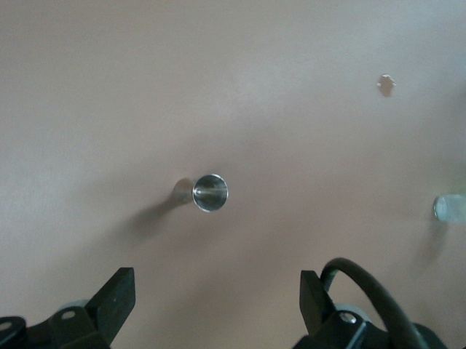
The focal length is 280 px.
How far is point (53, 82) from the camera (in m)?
0.387
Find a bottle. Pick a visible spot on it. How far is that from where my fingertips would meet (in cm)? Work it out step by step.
Where the fingertips would meet: at (217, 284), depth ≈ 16.4 cm
Bottle: at (449, 207), depth ≈ 72.4 cm
Ahead = object depth - fingertip depth = 72.4 - 16.4 = 56.0 cm
Right of the fingertips ≈ 56.6 cm
Down from the fingertips ≈ 1.5 cm
Straight-line distance = √(ahead² + right² + down²) = √(56.0² + 56.6² + 1.5²) = 79.6 cm
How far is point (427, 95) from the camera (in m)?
0.761
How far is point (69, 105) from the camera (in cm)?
39.5
